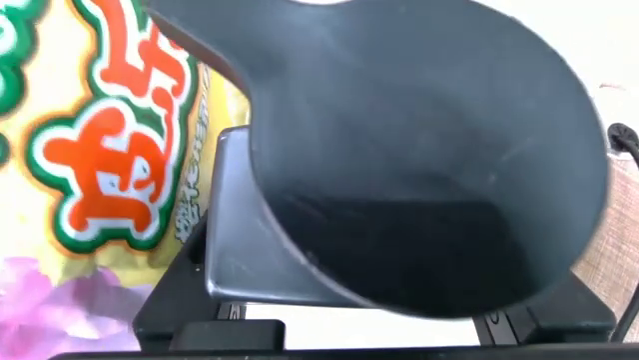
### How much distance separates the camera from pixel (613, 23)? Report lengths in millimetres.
It's 232 millimetres away.

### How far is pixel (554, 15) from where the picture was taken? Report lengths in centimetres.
About 24 centimetres from the camera.

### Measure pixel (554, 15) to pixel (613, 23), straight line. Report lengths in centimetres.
I get 4 centimetres.

